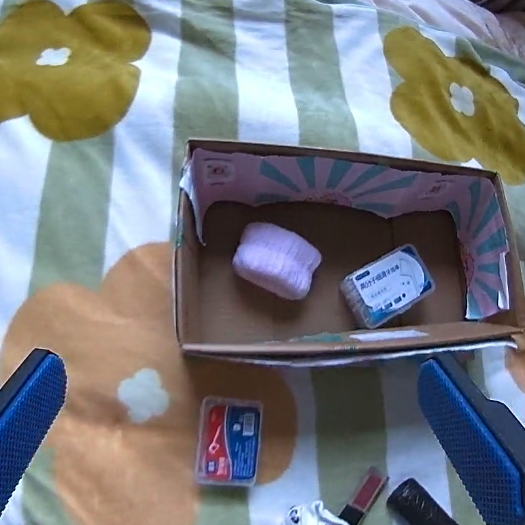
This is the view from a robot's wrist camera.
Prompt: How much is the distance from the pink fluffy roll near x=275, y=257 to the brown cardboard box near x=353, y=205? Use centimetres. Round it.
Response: Roughly 12 cm in a straight line.

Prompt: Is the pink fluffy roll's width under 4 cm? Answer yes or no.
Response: No

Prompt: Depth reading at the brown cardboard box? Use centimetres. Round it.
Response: It's 44 cm away.

